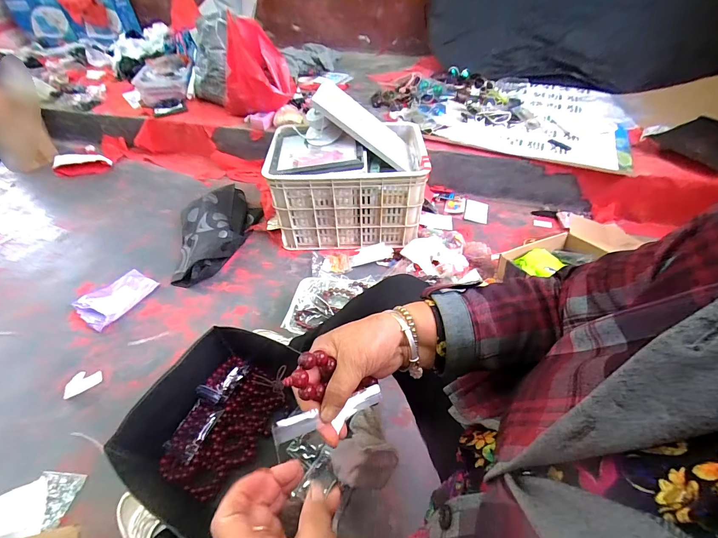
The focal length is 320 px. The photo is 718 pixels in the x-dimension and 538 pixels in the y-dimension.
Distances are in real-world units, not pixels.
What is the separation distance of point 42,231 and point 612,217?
2.226 metres

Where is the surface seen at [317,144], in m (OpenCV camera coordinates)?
(-0.137, -0.409, 1.063)

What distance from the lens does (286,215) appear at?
1.073 meters

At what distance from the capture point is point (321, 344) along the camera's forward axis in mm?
304

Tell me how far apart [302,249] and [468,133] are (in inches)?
32.66

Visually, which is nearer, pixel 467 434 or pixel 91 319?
pixel 467 434

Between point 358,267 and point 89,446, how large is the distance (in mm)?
818

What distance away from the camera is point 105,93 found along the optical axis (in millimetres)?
1901

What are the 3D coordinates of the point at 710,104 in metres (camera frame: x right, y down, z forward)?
(1.482, -0.695, 1.370)

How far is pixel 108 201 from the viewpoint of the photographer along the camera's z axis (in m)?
1.528

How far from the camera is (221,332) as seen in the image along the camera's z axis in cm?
73.6

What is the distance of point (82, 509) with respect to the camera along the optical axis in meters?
0.648

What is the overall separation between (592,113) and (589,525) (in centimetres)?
173.6

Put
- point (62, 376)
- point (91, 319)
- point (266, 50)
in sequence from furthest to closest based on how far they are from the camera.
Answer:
point (266, 50), point (91, 319), point (62, 376)

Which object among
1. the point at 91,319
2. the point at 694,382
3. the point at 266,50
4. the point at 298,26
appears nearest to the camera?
the point at 694,382

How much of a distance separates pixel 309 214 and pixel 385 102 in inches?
34.26

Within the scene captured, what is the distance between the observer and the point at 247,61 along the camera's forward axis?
4.391ft

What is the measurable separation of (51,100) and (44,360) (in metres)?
1.744

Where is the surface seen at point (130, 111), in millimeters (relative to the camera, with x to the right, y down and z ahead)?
(-1178, -810, 1670)

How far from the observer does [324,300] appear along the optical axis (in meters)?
0.829

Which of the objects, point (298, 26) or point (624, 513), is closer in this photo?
point (624, 513)

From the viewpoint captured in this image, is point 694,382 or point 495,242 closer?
point 694,382

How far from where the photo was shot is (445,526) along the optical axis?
0.874ft
